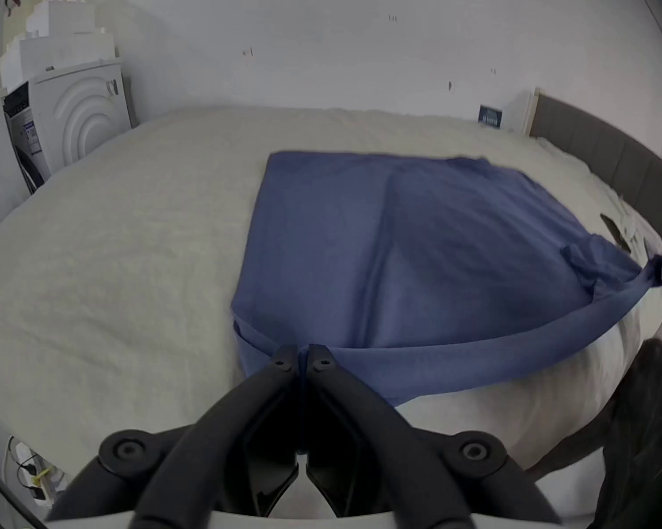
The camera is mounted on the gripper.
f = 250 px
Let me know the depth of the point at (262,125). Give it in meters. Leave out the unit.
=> 0.606
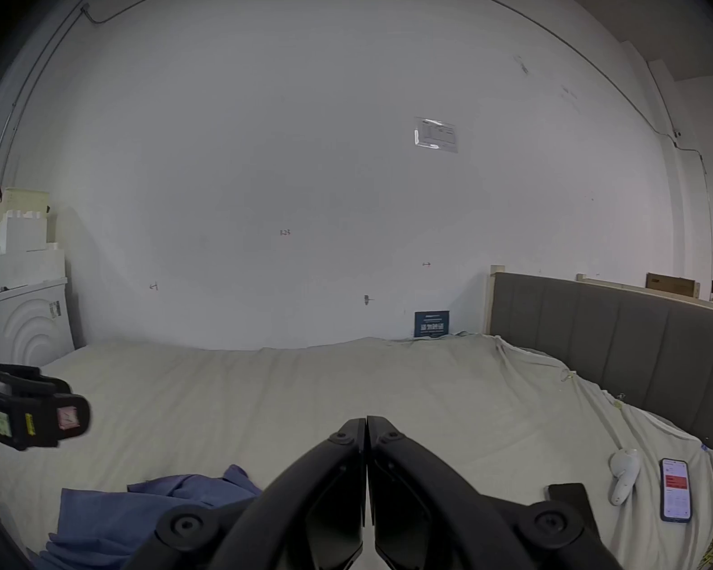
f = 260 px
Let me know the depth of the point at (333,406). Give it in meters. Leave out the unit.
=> 0.554
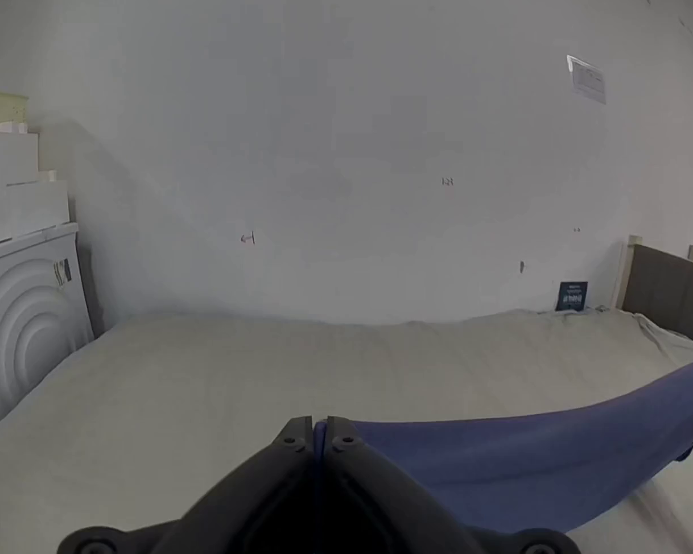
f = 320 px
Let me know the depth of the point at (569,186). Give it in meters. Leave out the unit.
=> 1.048
